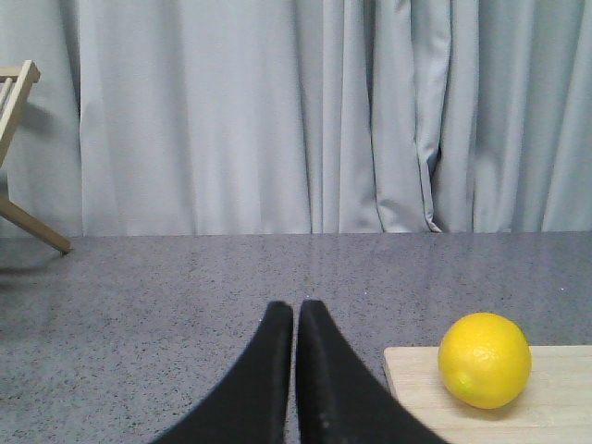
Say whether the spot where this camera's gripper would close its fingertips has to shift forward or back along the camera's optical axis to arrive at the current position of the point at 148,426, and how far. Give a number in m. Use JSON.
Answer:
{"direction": "forward", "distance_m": 0.254}

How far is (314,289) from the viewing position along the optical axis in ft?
1.894

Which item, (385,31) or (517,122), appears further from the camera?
(517,122)

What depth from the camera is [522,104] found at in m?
0.683

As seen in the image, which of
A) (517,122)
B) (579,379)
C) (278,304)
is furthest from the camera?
(517,122)

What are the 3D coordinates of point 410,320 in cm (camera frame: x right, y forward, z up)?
(12.7, 51.1, -13.1)

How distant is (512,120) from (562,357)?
0.388 meters

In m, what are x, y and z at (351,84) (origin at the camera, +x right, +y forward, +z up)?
(0.079, 0.665, 0.173)

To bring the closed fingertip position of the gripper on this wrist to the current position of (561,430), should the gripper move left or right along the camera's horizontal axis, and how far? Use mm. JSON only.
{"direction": "right", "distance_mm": 197}

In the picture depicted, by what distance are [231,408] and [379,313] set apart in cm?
47.8

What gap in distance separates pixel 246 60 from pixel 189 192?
0.226 metres

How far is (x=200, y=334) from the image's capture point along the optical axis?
0.489 m

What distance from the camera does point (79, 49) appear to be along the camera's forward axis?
26.37 inches

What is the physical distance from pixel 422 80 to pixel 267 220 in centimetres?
32.0

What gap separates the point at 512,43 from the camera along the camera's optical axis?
66.5 cm

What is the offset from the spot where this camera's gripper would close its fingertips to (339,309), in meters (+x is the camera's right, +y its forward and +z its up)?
(0.051, 0.416, -0.091)

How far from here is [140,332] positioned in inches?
19.42

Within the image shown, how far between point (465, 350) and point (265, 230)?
44.9cm

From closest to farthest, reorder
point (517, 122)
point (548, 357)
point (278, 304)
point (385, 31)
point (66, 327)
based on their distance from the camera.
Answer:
point (278, 304)
point (548, 357)
point (66, 327)
point (385, 31)
point (517, 122)

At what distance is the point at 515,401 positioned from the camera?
0.369m

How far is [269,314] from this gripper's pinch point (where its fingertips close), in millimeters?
15

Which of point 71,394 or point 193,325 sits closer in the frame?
point 71,394

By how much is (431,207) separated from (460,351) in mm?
404

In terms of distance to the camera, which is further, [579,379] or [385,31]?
[385,31]

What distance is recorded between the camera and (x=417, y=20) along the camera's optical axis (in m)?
0.647

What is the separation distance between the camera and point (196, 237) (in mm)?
739

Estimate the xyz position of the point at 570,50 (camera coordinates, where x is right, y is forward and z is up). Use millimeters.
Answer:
(400, 673, 224)
